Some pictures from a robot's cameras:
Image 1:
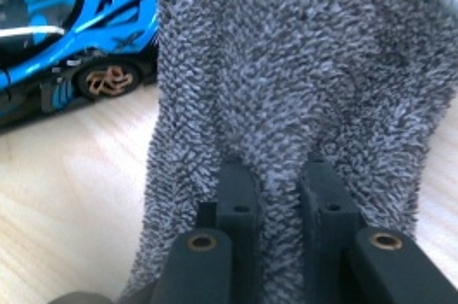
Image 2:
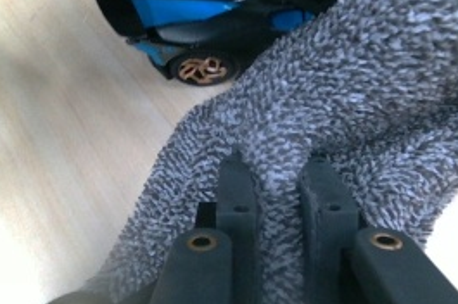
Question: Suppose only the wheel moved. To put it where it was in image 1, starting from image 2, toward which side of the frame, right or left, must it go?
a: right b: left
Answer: b

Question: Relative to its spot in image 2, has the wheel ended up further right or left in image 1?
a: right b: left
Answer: b

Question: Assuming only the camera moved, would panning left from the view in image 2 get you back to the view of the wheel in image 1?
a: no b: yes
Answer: a

